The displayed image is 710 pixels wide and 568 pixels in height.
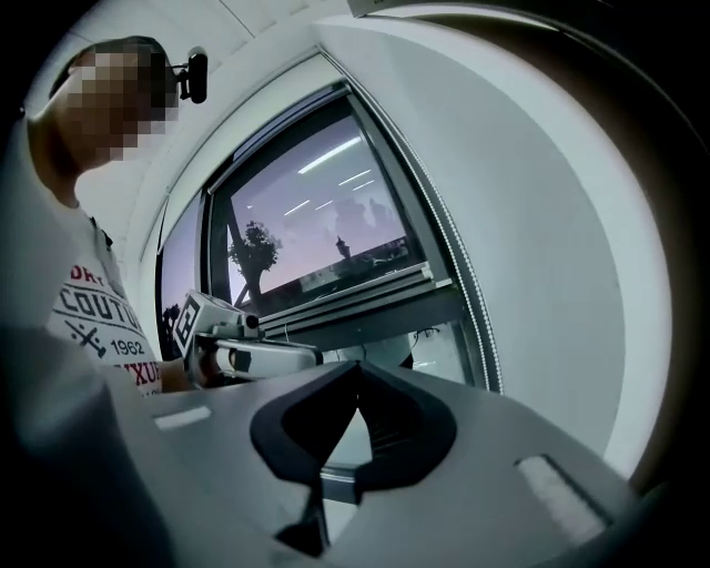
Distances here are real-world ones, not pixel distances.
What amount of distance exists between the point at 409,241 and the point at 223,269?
67.5 centimetres

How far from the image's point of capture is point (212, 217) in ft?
2.000

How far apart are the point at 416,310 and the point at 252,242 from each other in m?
0.568

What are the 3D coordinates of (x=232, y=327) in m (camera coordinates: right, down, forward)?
(-0.137, 0.051, 0.155)

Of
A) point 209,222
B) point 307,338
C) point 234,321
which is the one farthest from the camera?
point 209,222

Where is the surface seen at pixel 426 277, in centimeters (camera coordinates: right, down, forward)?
(13.7, -0.6, 31.9)

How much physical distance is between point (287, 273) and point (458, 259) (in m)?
0.435

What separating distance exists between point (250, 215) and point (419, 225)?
1.950ft

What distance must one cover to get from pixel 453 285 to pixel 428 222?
139 mm

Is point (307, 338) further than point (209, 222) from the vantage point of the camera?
No

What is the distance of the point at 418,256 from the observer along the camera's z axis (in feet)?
1.164

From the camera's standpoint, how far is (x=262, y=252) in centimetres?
51.0

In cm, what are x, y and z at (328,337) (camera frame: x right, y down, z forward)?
(-6.9, 13.7, 38.8)

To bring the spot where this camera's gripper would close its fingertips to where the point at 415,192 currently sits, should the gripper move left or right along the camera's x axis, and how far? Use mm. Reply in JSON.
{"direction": "right", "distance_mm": 135}

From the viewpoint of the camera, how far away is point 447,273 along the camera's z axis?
30.6 centimetres

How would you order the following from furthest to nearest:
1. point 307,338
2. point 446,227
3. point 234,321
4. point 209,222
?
point 209,222, point 307,338, point 446,227, point 234,321

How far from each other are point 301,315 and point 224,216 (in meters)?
0.589

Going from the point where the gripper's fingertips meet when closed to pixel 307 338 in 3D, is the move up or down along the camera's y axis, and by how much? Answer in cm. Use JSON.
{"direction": "down", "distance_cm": 9.5}

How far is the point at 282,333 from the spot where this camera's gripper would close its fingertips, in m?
0.383

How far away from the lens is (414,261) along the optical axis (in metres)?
0.358

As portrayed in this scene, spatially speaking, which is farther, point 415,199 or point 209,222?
point 209,222

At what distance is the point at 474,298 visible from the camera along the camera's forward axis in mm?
263

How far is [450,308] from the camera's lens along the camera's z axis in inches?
12.34

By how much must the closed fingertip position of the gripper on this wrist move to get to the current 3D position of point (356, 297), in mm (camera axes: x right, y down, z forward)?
(5, -16, 262)

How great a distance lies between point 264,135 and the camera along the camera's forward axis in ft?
1.620

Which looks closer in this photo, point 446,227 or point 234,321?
point 234,321

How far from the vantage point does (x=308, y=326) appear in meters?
0.396
